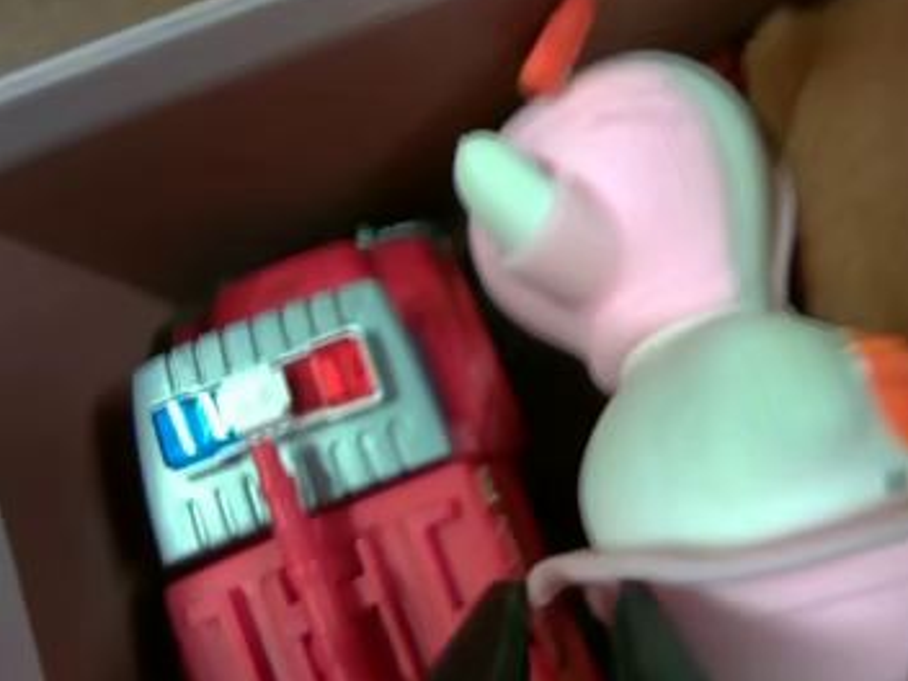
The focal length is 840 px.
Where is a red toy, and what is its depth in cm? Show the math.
Location: (321, 615)
Edges: (160, 546), (515, 481)
Span in the image = √((515 - 160)² + (546 - 481)²) = 361 px
Actual span ≈ 4.9 cm
Distance from the camera = focal length × actual span / span in the image = 840 × 4.9 / 361 = 11.4 cm
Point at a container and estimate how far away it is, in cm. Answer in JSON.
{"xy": [45, 210], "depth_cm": 11.8}
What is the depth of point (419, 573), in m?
0.11
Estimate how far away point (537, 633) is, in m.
0.11
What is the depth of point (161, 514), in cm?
11.3
